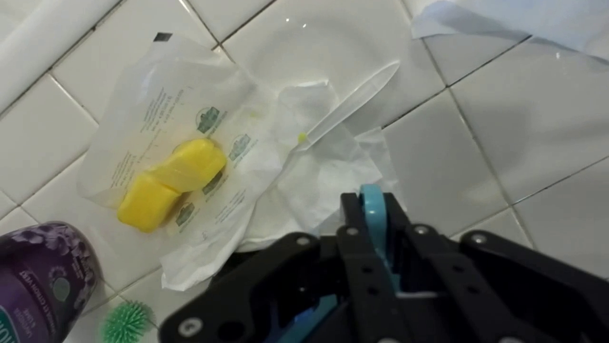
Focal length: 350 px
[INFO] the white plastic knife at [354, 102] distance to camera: 0.24 metres
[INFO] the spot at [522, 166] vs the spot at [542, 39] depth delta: 0.03 metres
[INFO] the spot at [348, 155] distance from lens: 0.26 metres
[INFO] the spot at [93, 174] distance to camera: 0.24 metres
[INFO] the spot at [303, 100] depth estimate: 0.24 metres
